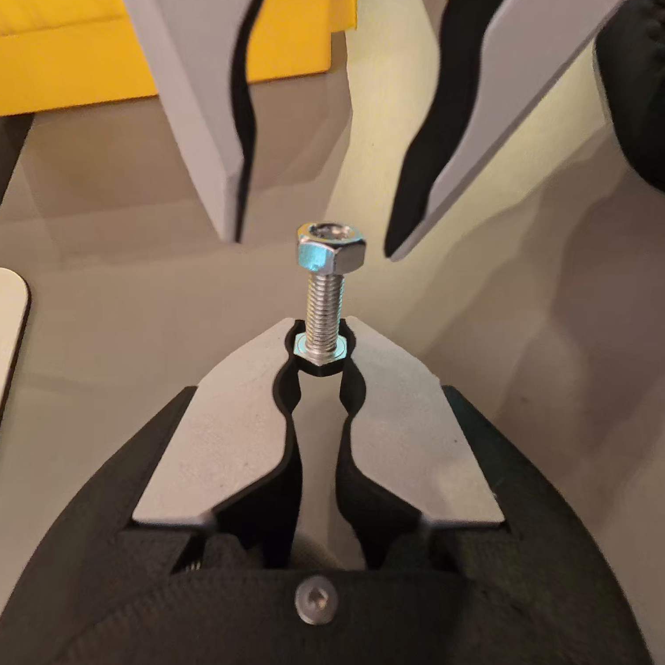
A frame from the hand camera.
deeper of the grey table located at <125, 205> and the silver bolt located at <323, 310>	The grey table.
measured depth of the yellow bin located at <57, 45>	238 millimeters.
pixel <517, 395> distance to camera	175 millimeters.
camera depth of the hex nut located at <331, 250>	84 millimeters.
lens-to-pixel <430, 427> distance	81 millimeters.
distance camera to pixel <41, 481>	169 millimeters.
